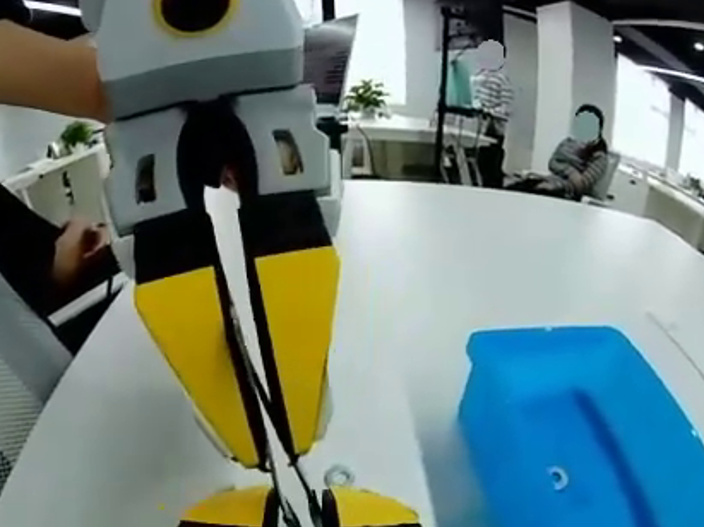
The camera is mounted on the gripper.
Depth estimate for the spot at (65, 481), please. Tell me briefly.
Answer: I'd estimate 12.0 centimeters.
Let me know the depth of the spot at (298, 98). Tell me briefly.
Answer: About 12.9 centimeters from the camera.
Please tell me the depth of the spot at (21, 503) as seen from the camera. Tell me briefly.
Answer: The spot at (21, 503) sits about 9.7 centimeters away.
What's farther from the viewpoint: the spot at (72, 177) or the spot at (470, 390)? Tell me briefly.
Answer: That's the spot at (72, 177).
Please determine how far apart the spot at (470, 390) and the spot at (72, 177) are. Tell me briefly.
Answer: 357.7 centimeters or so.
